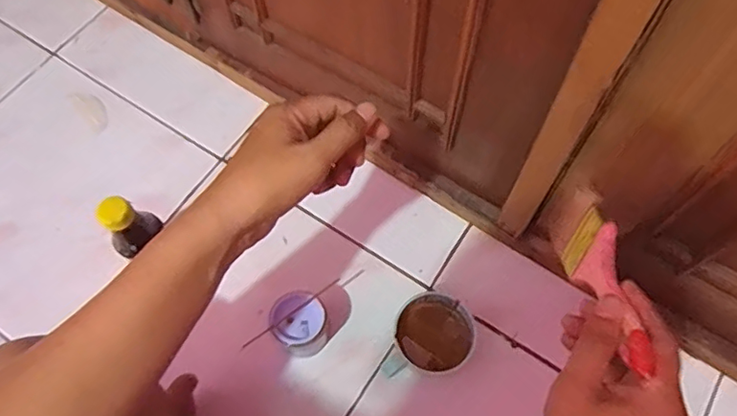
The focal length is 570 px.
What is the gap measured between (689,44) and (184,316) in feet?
1.171

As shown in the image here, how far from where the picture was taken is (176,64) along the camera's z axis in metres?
0.787

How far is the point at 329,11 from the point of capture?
0.525m

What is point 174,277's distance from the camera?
1.177 ft

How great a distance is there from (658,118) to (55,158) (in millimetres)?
685

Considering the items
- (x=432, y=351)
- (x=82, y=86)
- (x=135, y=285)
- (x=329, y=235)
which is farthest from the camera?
(x=82, y=86)

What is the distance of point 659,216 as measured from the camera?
45.8cm

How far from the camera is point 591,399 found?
1.103ft

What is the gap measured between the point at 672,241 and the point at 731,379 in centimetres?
20.5

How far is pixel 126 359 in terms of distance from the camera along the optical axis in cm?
35.7

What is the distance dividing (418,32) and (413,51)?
2.3cm

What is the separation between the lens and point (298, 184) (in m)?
0.372

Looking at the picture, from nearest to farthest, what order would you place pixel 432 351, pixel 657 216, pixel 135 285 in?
pixel 135 285 → pixel 657 216 → pixel 432 351

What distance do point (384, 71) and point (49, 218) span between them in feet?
1.500

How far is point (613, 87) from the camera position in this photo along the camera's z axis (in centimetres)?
38.6

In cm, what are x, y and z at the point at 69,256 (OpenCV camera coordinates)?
(-36.3, 5.9, 68.6)

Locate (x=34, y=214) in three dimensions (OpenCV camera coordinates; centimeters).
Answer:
(-41.0, 0.8, 69.6)

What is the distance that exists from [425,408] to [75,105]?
0.584 metres

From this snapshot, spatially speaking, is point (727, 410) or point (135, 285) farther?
point (727, 410)

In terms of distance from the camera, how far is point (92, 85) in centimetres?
75.5

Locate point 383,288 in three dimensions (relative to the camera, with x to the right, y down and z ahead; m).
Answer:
(0.017, 0.090, 0.630)

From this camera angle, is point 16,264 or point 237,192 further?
point 16,264

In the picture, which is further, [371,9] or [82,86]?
[82,86]
